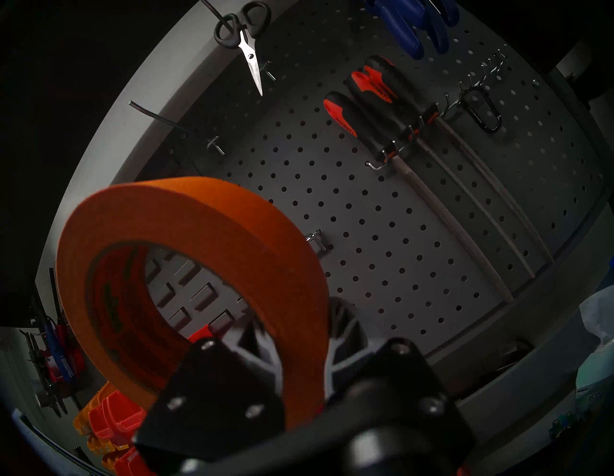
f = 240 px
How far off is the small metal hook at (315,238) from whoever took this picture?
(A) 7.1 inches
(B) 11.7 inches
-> (B)
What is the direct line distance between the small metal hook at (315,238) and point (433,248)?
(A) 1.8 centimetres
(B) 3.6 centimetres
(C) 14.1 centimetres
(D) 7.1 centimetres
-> (C)
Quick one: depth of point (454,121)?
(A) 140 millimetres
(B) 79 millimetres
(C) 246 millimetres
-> (C)
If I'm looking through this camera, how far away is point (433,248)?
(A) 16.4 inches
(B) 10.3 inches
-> (B)
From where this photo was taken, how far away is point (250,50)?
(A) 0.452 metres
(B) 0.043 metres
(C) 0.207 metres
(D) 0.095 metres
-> (C)
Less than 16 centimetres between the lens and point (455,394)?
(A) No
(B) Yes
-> (A)
